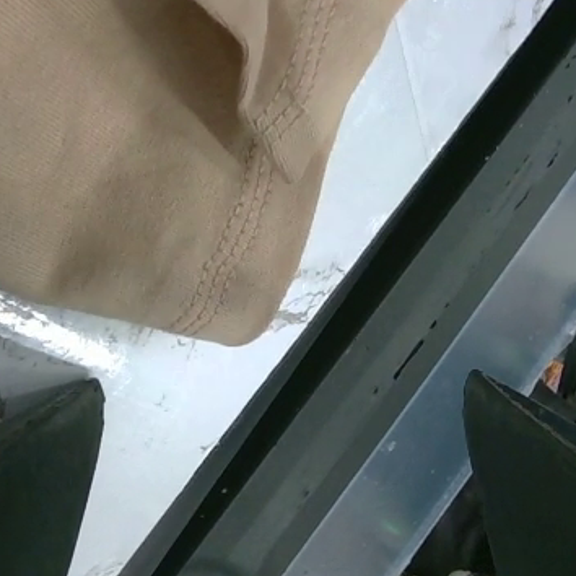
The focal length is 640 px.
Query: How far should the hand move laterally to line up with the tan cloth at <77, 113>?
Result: left 3.1 cm
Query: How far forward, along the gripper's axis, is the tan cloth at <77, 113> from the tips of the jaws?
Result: 0.8 cm
